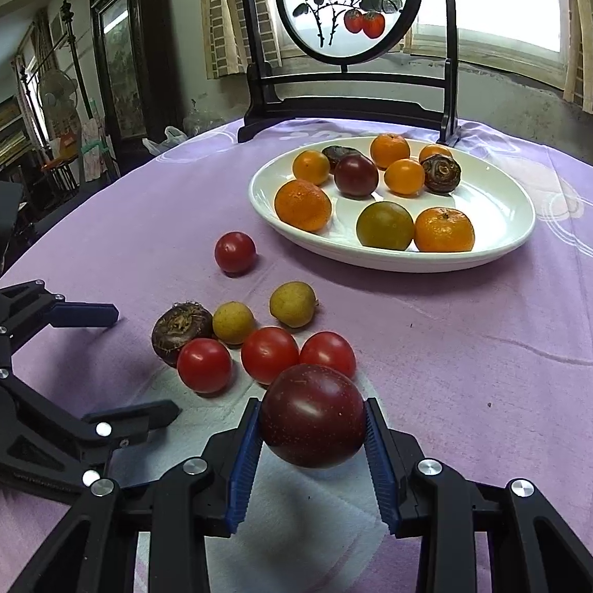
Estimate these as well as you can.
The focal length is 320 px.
Operator: Edge to edge, how wide is the dark purple plum at (312,423) in cm? Tell me briefly.
Robot: The dark purple plum at (312,423) measures 3.7 centimeters across.
Operator: Could you estimate how far the loose tomatoes at (269,354) is from the camera in cm? Answer in a sentence.
Robot: The distance from the camera to the loose tomatoes at (269,354) comes out to 15.3 centimeters.
Operator: Estimate depth: the dark purple plum at (312,423). (Unit: cm) Use a full sentence.
Robot: Relative to the camera, the dark purple plum at (312,423) sits at a depth of 10.1 centimeters.
